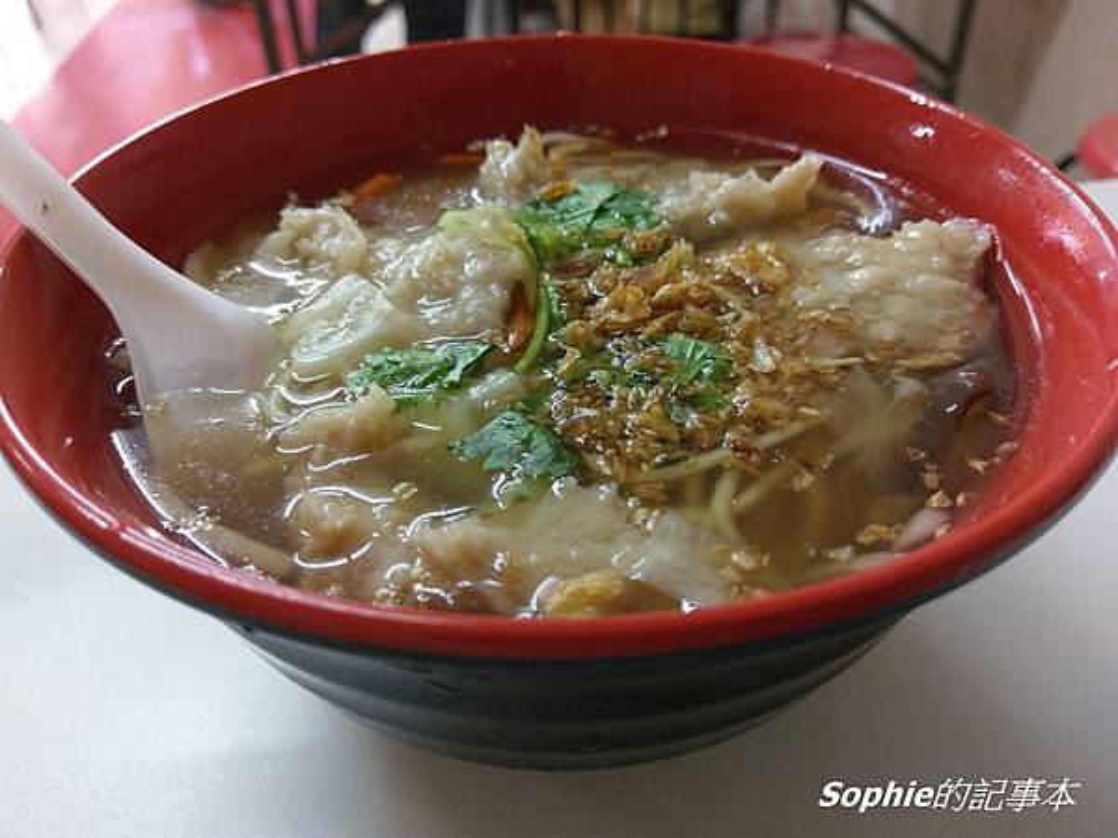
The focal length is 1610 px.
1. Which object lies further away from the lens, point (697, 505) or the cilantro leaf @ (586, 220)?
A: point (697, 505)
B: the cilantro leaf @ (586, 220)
B
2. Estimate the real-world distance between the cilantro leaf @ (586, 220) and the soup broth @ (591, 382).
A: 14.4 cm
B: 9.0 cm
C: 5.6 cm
C
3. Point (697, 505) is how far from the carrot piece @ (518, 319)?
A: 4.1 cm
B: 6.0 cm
B
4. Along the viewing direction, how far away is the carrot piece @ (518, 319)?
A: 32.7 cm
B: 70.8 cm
A
